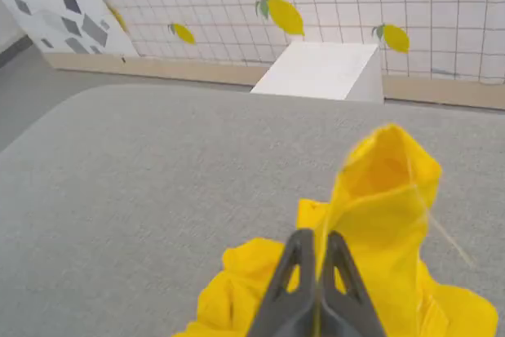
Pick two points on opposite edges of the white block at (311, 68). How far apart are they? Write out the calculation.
True size ≈ 24.4 cm
Edge pixels: (270, 66), (380, 73)
Apparent size = √((380 - 270)² + (73 - 66)²) = 110 px
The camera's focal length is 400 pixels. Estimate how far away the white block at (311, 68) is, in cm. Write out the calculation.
Depth = focal length × true size / apparent size = 400 × 24.4 / 110 = 88.7 cm
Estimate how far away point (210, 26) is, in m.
1.03
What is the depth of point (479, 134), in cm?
34.2
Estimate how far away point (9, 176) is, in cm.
47.1
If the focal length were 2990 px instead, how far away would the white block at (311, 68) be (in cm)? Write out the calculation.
Depth = focal length × true size / apparent size = 2990 × 24.4 / 110 = 663.2 cm
